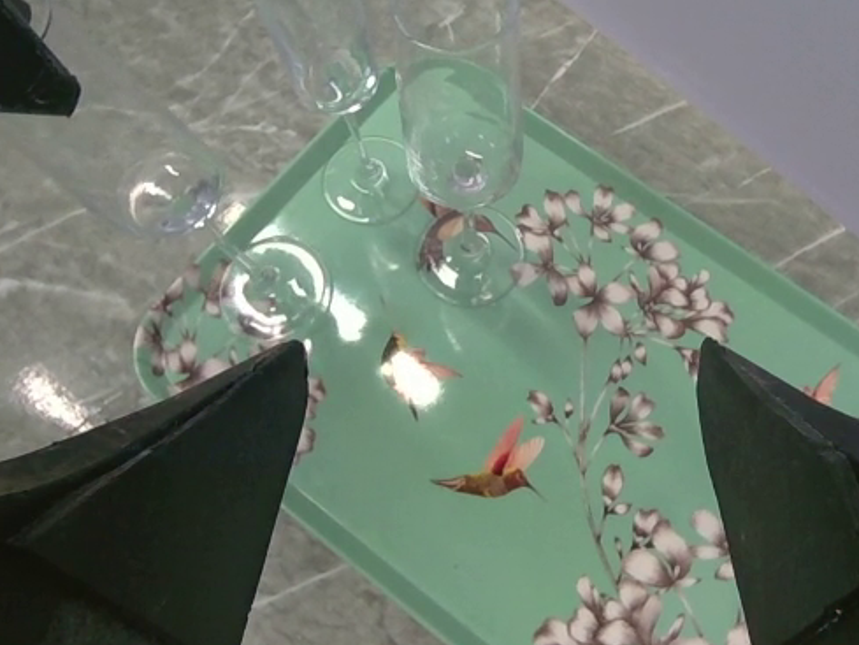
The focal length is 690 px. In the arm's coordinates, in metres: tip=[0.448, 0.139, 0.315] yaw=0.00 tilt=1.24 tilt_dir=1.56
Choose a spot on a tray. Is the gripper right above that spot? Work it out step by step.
Tray: pixel (573, 586)
Going straight down, the gripper lands at: (491, 476)
Gap right in the picture ≈ 0.050 m
Gap up in the picture ≈ -0.062 m
Picture right, in the arm's axes = (cos(yaw), sin(yaw)) = (cos(0.00), sin(0.00)) = (1.000, 0.000)
Picture up, in the arm's axes = (-sin(yaw), cos(yaw)) = (0.000, 1.000)
Move = gap right × picture right + gap up × picture up = 0.050 × (1.000, 0.000) + (-0.062) × (0.000, 1.000) = (0.050, -0.062) m
Target = tip + move = (0.448, 0.139) + (0.050, -0.062) = (0.498, 0.077) m
Distance to move = √(0.050² + (-0.062)²) = 0.080 m
Lined up (within 0.02 m)? 0.080 ≥ 0.02, so no
